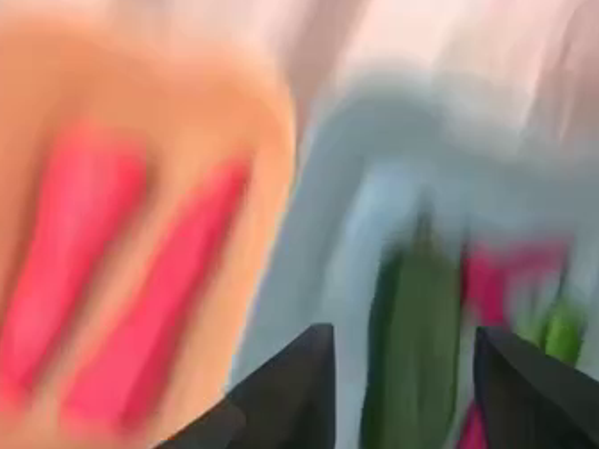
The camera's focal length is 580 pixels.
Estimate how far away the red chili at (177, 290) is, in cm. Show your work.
True span ≈ 13.3 cm
Edges: (94, 425), (248, 177)
Apparent span = √((248 − 94)² + (425 − 177)²) = 292 px
Depth = focal length × true span / apparent span = 580 × 13.3 / 292 = 26.4 cm
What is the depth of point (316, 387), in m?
0.082
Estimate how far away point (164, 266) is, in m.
0.262
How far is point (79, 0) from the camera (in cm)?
29.7
